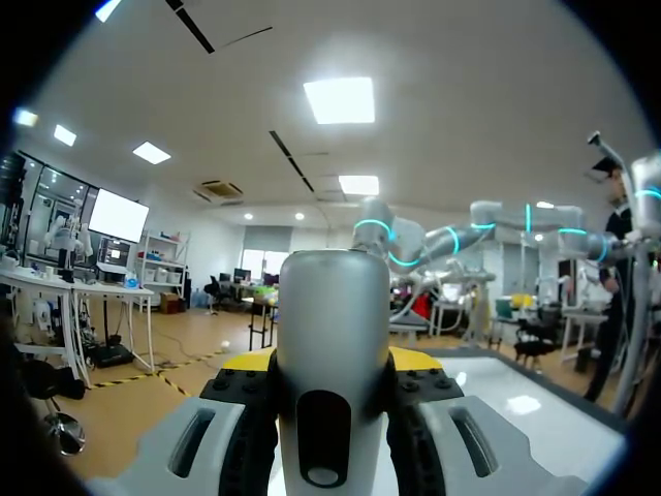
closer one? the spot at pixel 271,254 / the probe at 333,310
the probe at 333,310
